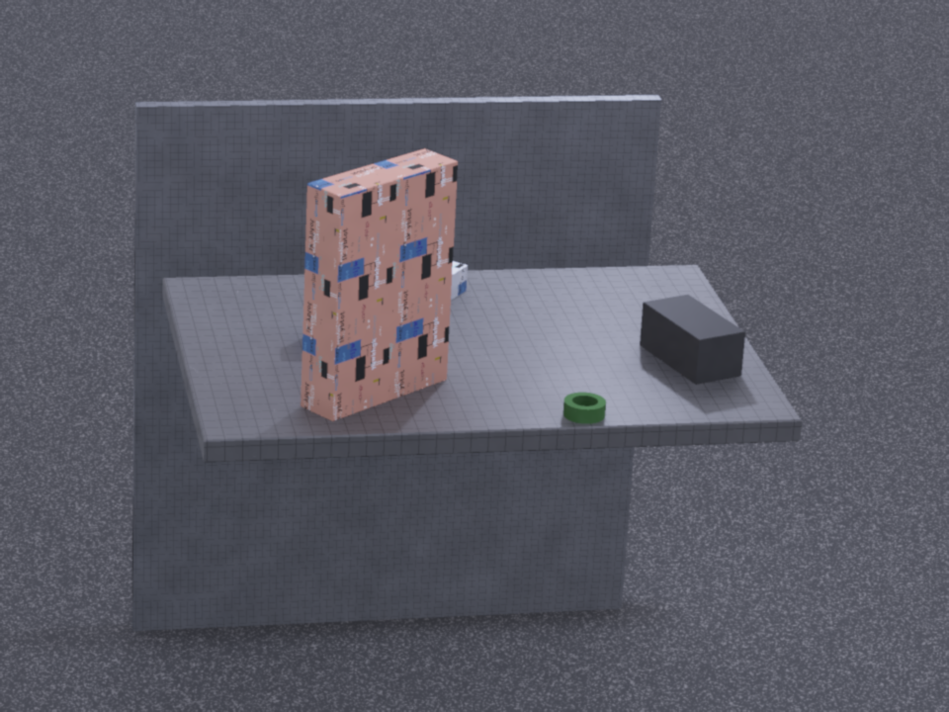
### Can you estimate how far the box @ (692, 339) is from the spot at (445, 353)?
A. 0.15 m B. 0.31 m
B. 0.31 m

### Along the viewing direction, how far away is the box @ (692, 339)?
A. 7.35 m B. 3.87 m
B. 3.87 m

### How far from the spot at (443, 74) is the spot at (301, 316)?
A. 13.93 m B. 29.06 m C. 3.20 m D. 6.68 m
C. 3.20 m

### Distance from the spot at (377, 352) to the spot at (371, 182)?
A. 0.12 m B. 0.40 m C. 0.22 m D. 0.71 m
C. 0.22 m

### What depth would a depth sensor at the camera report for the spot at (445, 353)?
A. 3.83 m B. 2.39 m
A. 3.83 m

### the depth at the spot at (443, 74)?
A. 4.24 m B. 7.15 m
B. 7.15 m

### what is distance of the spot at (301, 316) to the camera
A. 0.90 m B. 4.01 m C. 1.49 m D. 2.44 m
B. 4.01 m

